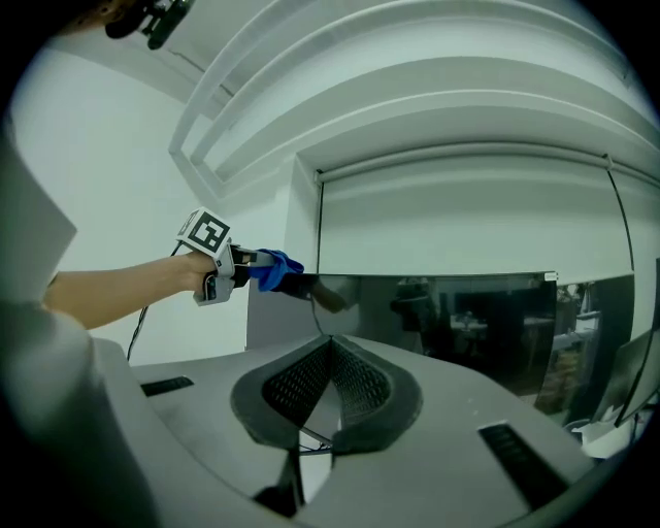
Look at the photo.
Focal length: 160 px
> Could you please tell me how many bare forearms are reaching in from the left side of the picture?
There is one bare forearm reaching in from the left.
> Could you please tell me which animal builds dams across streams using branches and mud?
The beaver
> Give me the depth of the spot at column 436, row 291.
About 18.8cm
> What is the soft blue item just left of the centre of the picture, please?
A blue cloth
> depth from camera for the cloth at pixel column 273, row 271
About 33.4cm
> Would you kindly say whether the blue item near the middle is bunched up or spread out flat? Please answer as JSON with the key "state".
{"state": "bunched up"}
